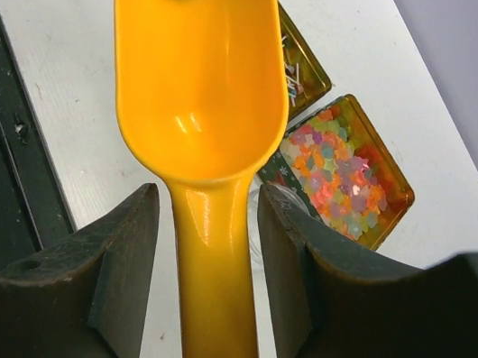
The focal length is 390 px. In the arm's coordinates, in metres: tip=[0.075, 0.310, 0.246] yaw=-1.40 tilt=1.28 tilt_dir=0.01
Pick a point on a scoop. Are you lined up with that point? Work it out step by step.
Scoop: at (202, 100)
Spot straight below the gripper: (206, 189)
Error right in the picture ≈ -0.008 m
Error up in the picture ≈ 0.030 m
Picture right, in the arm's axes = (cos(yaw), sin(yaw)) = (cos(-1.40), sin(-1.40)) = (0.170, -0.985)
Picture up, in the arm's axes = (-sin(yaw), cos(yaw)) = (0.985, 0.170)
Move = error right × picture right + error up × picture up = -0.008 × (0.170, -0.985) + 0.030 × (0.985, 0.170) = (0.028, 0.013) m
Target = tip + move = (0.075, 0.310) + (0.028, 0.013) = (0.103, 0.323) m
Length of the move = √(0.028² + 0.013²) = 0.031 m
Lined up (within 0.02 m)? 0.031 ≥ 0.02, so no
